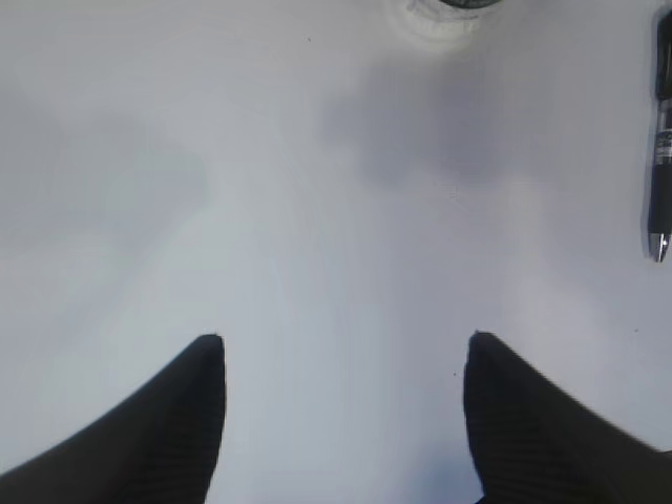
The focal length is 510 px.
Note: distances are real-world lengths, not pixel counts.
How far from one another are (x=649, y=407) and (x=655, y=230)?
102 mm

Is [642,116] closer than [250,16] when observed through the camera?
No

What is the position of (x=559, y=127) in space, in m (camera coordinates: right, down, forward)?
(0.123, -0.059, 0.288)

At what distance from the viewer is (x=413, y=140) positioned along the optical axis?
281 mm

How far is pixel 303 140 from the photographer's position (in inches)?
10.89

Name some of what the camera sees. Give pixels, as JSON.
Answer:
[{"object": "pen", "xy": [662, 137]}]

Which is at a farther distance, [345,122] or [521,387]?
[345,122]

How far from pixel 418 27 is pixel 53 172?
8.08 inches

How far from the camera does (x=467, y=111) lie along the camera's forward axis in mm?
283

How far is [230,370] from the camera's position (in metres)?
0.279

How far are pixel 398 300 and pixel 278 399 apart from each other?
8.5cm

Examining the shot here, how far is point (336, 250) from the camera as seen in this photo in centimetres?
28.1

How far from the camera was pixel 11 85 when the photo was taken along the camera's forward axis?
0.864 ft

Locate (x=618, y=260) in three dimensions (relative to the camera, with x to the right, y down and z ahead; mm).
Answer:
(159, 15, 294)

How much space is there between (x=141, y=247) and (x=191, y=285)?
1.29 inches

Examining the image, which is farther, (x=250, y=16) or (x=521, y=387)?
(x=250, y=16)

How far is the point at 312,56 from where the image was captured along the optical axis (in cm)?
27.5

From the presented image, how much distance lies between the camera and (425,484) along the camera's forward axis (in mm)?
291
